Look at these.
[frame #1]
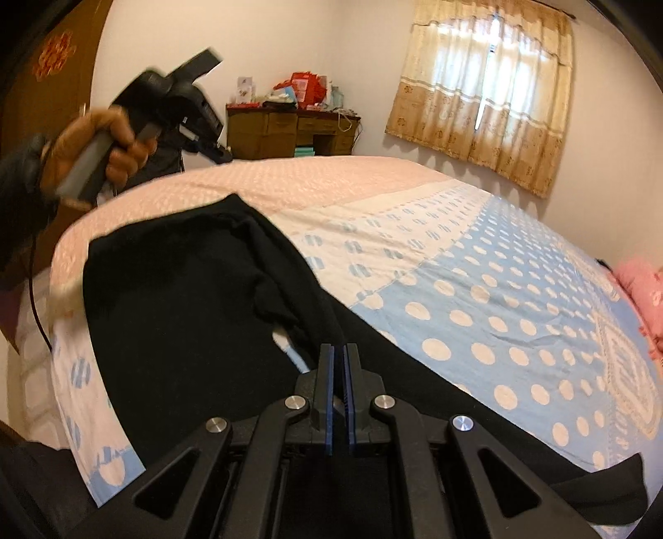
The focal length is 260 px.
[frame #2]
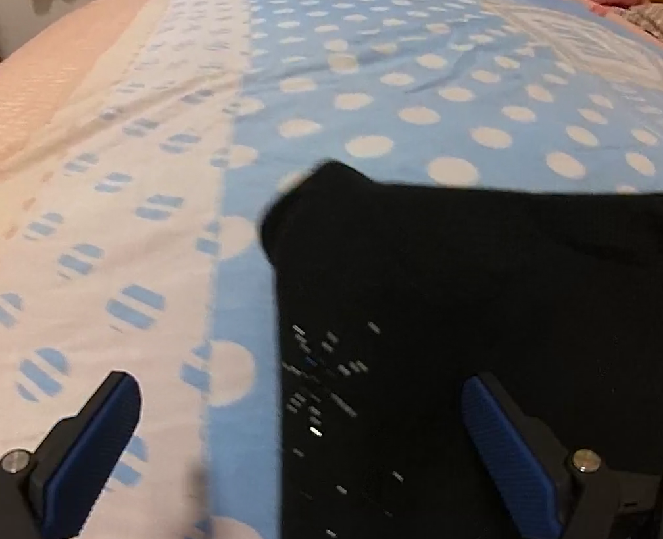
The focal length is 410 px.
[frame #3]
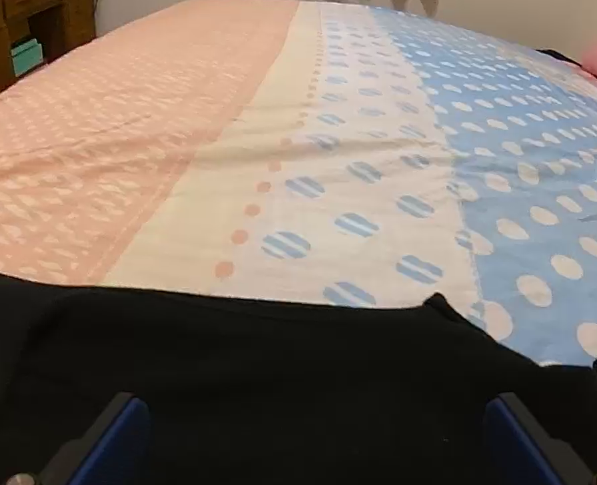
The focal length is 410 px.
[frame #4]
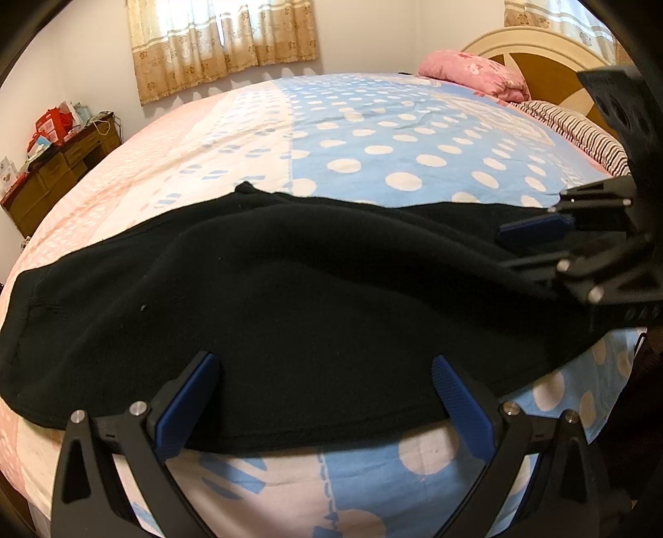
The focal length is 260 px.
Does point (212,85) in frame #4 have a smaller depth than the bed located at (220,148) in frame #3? Nope.
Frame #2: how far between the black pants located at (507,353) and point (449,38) Approx. 15.8 inches.
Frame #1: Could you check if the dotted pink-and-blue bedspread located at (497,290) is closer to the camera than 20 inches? Yep.
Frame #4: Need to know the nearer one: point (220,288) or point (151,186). Point (220,288).
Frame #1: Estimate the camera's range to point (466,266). Approx. 14.4 inches.
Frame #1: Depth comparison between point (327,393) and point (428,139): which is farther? Point (428,139).
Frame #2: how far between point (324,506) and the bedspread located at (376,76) Approx. 12.8 inches.
